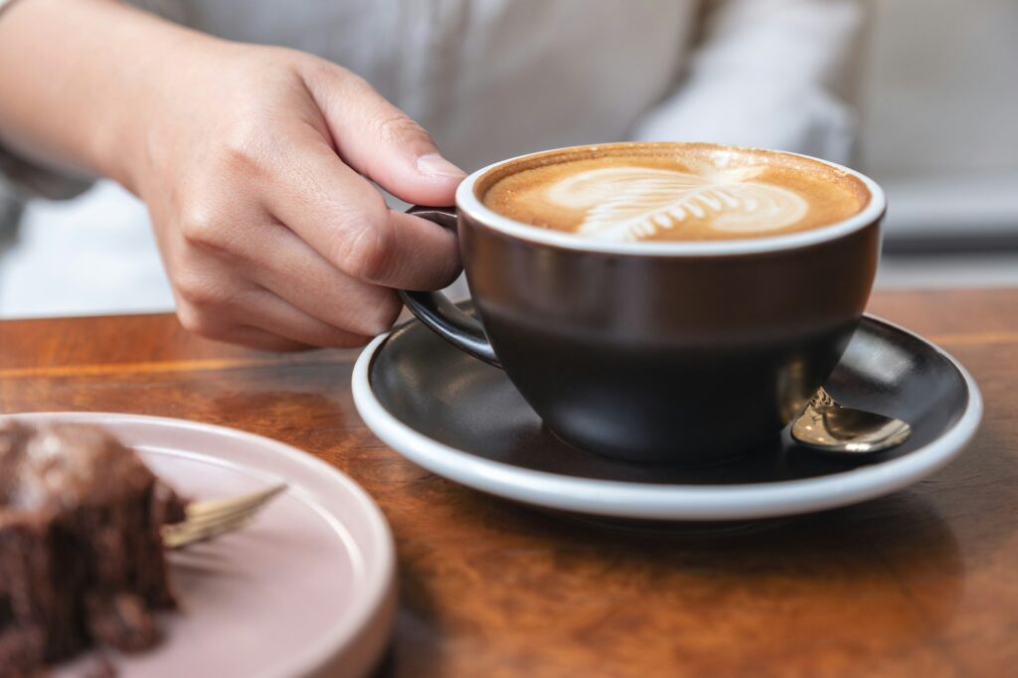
Q1. What's the range from the camera to the cup rim at pixel [667, 246]?
A1. ~15.0 inches

Q2. The dark brown cup at pixel [658, 324] width?
A2. ~4.2 inches

Q3. What is the true length of the cup rim at pixel [667, 246], not its size in pixels?
A3. ~3.9 inches

Q4. Camera distance of the dark brown cup at pixel [658, 324]?
A4. ~15.2 inches

